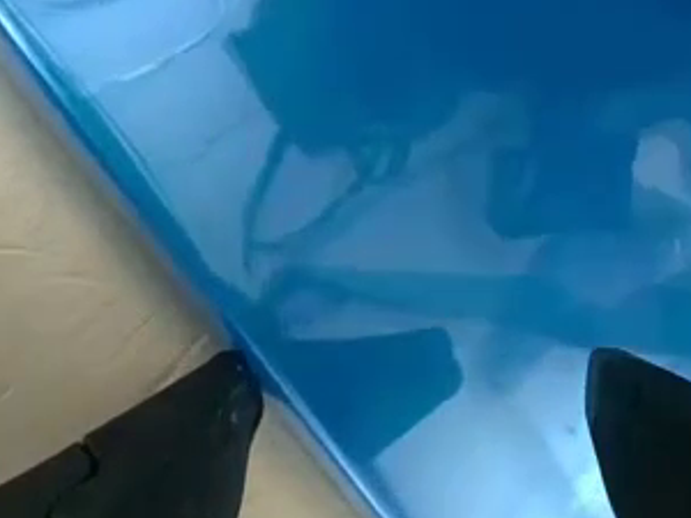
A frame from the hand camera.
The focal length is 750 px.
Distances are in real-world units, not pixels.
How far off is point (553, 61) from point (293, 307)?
7.0 cm
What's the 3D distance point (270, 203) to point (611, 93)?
7.9 cm
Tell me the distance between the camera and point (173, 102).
9.6 cm
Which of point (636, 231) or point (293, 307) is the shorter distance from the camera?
Point (293, 307)
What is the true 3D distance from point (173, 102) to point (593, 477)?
10.3 cm
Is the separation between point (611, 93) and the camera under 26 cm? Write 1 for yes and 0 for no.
1
